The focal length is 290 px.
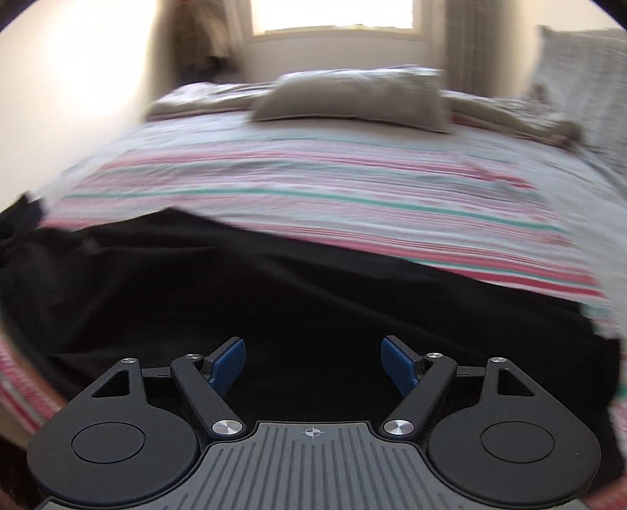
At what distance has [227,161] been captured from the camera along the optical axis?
56.8 centimetres

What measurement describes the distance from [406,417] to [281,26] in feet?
8.879

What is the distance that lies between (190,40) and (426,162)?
7.504 ft

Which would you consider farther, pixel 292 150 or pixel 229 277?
pixel 292 150

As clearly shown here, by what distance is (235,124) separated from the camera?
0.841 m

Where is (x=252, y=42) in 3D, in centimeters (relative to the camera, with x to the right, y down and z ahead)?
(-53.2, -192.6, 186.5)

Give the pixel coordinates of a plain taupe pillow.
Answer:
(352, 98)

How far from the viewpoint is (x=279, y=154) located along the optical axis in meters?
0.582

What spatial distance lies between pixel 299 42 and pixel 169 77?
42.64 inches

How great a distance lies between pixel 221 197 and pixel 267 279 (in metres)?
0.233

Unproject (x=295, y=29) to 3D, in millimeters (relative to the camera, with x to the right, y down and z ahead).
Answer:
(-169, -1965, 1763)

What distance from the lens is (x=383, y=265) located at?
0.297 m

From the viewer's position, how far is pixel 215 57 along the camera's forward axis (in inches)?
69.06

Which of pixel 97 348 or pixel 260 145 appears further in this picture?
pixel 260 145

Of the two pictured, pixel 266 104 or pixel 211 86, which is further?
pixel 211 86

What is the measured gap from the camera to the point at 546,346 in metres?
0.213

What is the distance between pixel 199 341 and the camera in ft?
0.780

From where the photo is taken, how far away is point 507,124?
81.5cm
